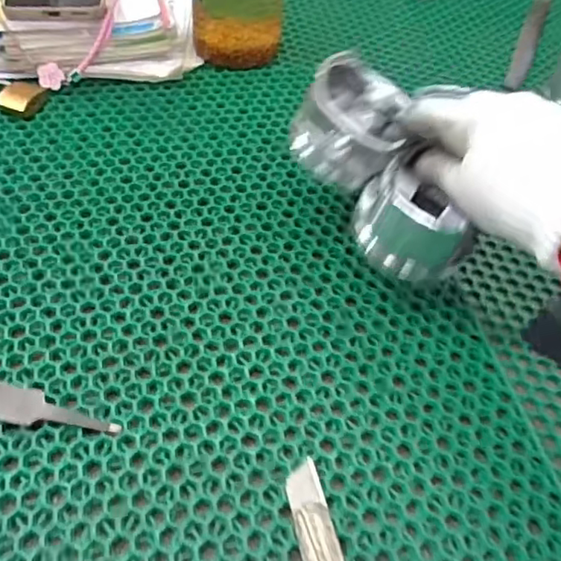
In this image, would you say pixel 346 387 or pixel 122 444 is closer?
pixel 122 444

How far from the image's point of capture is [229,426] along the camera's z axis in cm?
32.4

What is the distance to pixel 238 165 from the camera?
1.512ft

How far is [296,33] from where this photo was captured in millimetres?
592

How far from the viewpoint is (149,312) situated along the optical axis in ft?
1.21

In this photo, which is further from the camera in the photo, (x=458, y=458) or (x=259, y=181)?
(x=259, y=181)

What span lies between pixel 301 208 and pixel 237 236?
55mm

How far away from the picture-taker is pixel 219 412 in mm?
330

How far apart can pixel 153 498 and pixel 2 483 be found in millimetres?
76

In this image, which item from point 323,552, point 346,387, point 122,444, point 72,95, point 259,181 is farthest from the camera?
point 72,95

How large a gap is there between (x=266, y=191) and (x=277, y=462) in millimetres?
210

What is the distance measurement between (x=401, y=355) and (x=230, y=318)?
108mm

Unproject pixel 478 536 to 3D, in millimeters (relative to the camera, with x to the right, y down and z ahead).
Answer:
(99, 128, 294)

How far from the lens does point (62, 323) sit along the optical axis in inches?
14.14

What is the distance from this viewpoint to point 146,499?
29.6cm

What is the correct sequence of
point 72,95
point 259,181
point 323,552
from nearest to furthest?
point 323,552, point 259,181, point 72,95

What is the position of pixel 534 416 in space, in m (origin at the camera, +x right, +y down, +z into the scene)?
(0.148, 0.079, 0.343)

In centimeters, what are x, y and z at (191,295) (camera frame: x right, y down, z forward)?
(-5.6, 1.0, 37.9)

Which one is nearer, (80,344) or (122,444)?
(122,444)

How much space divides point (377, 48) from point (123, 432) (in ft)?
1.47

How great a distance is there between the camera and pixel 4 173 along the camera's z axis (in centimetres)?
43.7

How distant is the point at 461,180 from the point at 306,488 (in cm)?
18.4

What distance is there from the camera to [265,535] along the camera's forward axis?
289 millimetres
